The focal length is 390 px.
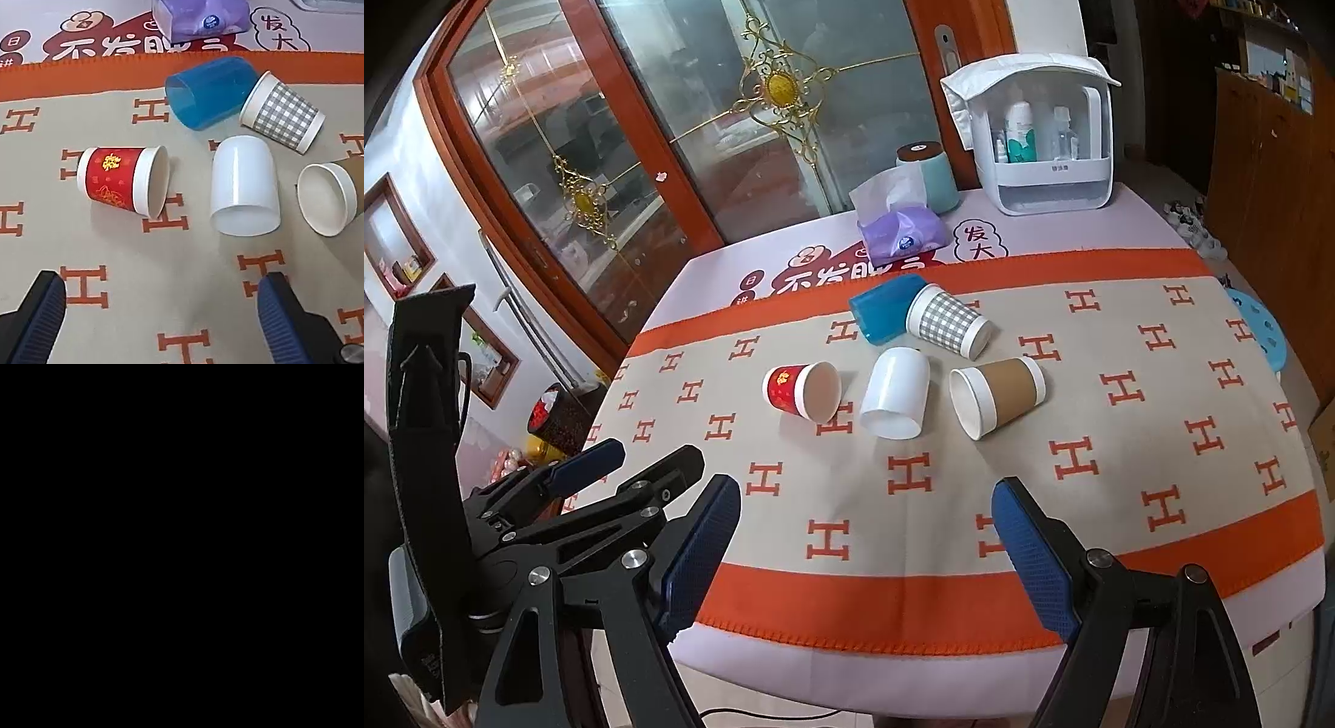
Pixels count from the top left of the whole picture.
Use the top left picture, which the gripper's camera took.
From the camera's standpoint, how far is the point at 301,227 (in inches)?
15.80

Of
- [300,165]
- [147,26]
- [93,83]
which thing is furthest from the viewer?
[147,26]

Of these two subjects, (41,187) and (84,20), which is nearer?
(41,187)

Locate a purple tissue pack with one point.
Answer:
[202,9]

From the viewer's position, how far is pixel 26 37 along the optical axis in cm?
60.3

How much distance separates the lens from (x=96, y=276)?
1.197 feet

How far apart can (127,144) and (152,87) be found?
106 mm

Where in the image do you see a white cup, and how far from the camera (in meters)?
[245,188], 0.359 meters

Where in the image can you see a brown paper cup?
(341, 189)

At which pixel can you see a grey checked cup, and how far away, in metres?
[281, 122], 0.426 metres

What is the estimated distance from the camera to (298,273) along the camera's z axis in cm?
37.1

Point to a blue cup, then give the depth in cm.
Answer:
(212, 92), 44.7 cm

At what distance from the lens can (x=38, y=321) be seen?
0.09 meters

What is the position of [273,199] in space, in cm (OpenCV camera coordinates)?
(8.8, 1.6, 36.4)

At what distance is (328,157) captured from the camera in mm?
459

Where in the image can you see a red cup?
[123,182]

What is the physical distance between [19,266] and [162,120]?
0.25 meters

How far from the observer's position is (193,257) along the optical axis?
38.0 centimetres

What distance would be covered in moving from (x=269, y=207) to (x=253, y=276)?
0.236 feet

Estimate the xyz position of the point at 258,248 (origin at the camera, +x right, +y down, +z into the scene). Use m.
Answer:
(0.078, 0.068, 0.386)

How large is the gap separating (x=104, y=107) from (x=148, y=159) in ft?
0.57

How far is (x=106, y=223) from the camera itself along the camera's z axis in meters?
0.40
